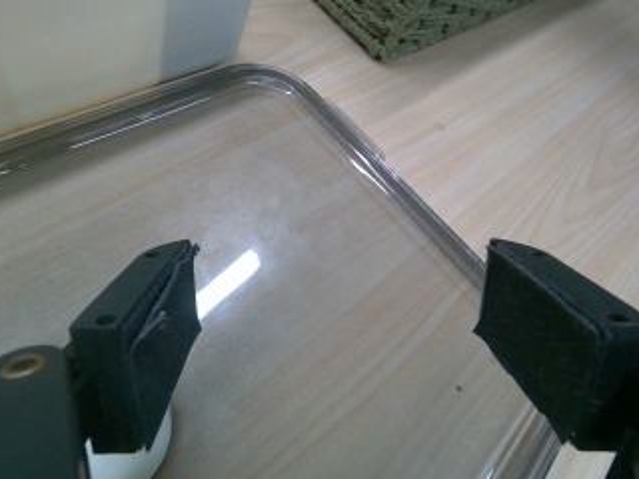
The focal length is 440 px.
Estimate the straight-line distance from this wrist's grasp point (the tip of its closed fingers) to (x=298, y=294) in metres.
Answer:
0.048

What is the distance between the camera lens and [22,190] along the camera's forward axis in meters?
0.142

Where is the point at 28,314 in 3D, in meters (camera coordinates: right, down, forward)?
(-0.088, 0.023, 0.125)

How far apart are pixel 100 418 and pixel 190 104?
5.85 inches

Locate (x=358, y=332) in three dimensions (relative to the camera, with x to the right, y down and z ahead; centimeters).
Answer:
(1.4, 3.4, 16.0)

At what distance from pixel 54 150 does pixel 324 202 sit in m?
0.105

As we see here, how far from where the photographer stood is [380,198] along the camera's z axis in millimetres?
195

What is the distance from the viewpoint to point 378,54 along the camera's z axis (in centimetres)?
24.5

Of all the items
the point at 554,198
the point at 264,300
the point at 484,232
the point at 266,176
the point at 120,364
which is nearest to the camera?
the point at 120,364

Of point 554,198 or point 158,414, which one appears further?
point 554,198

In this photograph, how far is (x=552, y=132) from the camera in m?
0.272

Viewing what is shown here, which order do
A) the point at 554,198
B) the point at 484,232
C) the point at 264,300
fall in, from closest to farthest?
the point at 264,300
the point at 484,232
the point at 554,198

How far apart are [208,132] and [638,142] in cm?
28.8

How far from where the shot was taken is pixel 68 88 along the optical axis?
150 mm

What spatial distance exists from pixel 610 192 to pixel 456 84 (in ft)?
0.360

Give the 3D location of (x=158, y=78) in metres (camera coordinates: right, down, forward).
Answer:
(-0.068, -0.068, 0.178)

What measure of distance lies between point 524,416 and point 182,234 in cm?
14.3

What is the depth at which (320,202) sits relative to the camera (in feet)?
0.599

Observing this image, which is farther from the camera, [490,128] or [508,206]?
[490,128]

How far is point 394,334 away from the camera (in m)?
0.164

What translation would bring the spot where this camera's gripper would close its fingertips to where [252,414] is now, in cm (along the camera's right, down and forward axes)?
(-2.5, 4.7, 1.9)

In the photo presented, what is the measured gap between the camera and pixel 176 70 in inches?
7.19

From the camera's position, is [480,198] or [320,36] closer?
[480,198]

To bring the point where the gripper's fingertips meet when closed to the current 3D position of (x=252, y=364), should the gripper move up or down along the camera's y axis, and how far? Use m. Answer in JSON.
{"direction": "down", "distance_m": 0.033}

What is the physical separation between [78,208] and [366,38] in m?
0.178

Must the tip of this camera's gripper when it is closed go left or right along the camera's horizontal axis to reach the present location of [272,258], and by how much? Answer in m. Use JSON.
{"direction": "left", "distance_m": 0.022}

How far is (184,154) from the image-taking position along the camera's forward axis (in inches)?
6.75
